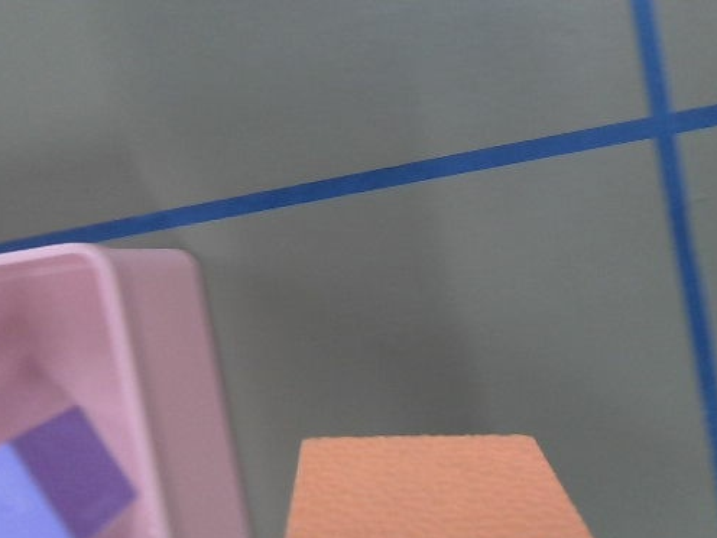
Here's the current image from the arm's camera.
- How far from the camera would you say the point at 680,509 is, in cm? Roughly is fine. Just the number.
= 33
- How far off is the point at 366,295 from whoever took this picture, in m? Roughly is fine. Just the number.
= 0.35
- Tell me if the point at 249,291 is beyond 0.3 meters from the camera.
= yes
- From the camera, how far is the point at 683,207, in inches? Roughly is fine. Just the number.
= 13
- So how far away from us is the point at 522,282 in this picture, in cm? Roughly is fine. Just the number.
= 34
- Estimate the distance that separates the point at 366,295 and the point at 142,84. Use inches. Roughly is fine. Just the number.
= 6
